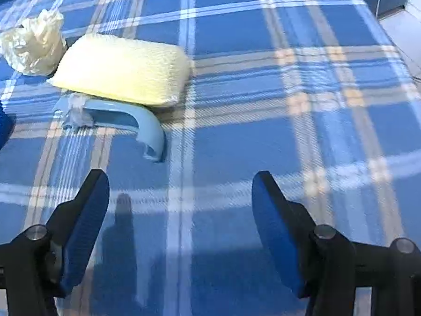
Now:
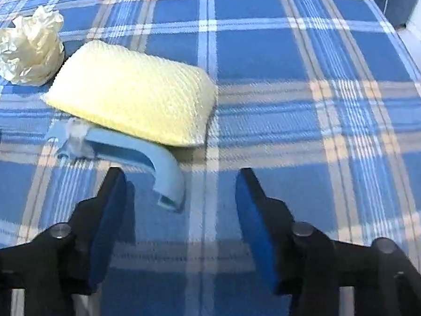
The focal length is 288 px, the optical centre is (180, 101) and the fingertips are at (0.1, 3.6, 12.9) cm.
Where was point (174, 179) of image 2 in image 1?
[157, 135]
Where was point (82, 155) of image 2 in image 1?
[83, 124]
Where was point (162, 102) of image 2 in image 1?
[145, 75]
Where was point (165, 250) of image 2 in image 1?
[149, 193]
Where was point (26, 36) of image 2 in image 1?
[33, 33]
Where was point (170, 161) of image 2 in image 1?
[153, 121]
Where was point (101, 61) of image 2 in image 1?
[95, 46]
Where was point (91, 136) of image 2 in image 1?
[89, 105]
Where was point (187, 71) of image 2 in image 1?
[165, 48]
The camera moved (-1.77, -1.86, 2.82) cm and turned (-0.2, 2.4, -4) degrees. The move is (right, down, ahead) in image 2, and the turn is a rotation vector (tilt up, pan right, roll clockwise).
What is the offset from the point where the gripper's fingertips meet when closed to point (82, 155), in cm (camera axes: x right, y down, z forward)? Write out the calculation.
Match in image 1: (83, 124)
Lens distortion: small
Without the rotation = (83, 124) rotated by (0.2, -2.4, 4) degrees = (68, 116)
Disparity in y = 116 − 155 = -39 px
Pixels from centre = 116 − 101 = 15 px
Depth = (focal length × move down − pixels from centre × move ahead) / disparity = (288 × (-1.86) − 15 × 2.82) / (-39) = (-535.68 − 42.3) / (-39) = -577.98 / (-39) = 14.8 cm
Right of the camera ≈ -5.4 cm
Down from the camera ≈ 2.9 cm
From the fingertips = (right, down, depth) − fingertips = (-5.4, 2.9, 14.8) − (0.1, 3.6, 12.9) = (-5.5, -0.7, 1.9) cm
Is that point where the fingertips would close? no
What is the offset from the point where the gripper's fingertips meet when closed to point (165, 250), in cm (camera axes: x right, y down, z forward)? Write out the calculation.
Match in image 1: (149, 193)
Lens distortion: too large to triangulate
Depth ≈ 11.1 cm
Right of the camera ≈ -0.7 cm
Down from the camera ≈ 6.3 cm
From the fingertips = (right, down, depth) − fingertips = (-0.7, 6.3, 11.1) − (0.1, 3.6, 12.9) = (-0.8, 2.7, -1.8) cm
Is that point where the fingertips would close? no
